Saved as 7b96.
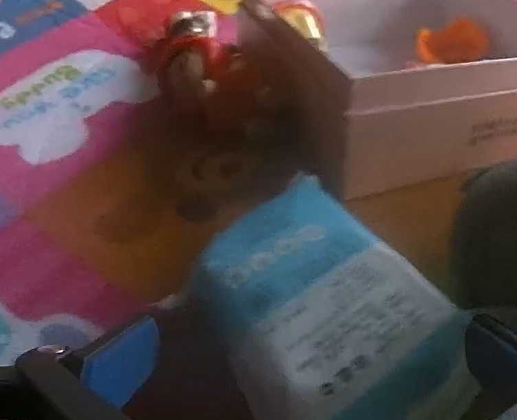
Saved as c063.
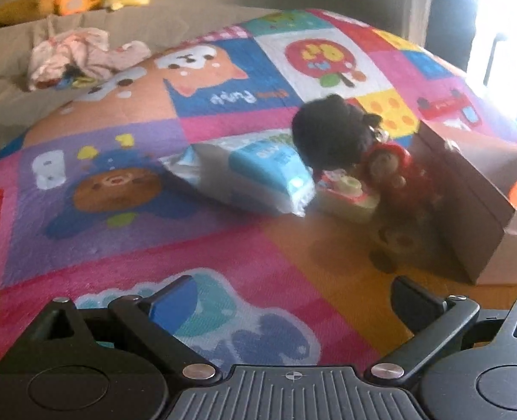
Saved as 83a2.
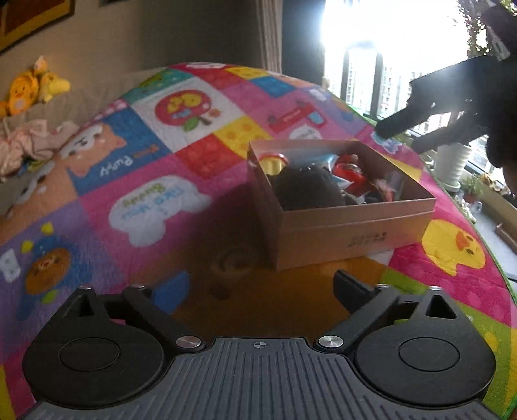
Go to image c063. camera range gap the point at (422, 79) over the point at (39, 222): 31.6 cm.
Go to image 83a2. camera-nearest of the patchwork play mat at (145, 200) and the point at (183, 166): The patchwork play mat at (145, 200).
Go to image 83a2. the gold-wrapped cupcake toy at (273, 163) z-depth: 34.1 cm.
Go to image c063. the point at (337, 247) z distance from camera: 22.7 cm.
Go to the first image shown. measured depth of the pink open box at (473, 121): 24.8 cm.
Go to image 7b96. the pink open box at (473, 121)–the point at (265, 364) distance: 17.7 cm.
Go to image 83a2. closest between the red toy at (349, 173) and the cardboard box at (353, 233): The cardboard box.
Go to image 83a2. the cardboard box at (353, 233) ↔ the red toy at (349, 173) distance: 12.9 cm.
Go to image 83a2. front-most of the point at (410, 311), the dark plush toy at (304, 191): The point at (410, 311).
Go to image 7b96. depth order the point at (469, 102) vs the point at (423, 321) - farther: The point at (469, 102).
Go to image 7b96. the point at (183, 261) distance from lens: 23.5 cm.
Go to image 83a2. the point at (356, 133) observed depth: 57.8 cm.
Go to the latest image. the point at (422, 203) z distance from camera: 22.7 cm.
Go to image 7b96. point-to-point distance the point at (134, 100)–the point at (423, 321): 28.5 cm.
